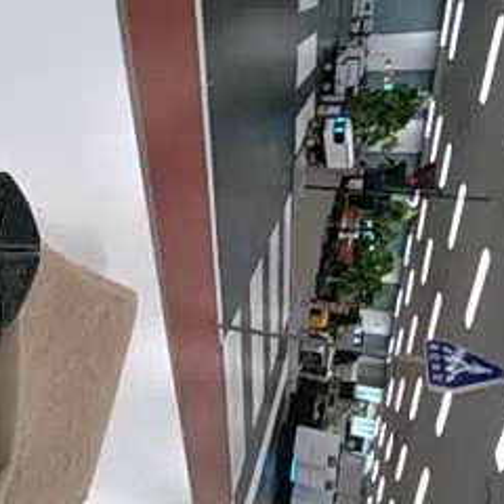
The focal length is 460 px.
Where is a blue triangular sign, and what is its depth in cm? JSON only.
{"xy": [460, 372], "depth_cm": 293.4}
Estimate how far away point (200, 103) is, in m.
2.97
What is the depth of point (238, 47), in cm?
358.5
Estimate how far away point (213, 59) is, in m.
3.08
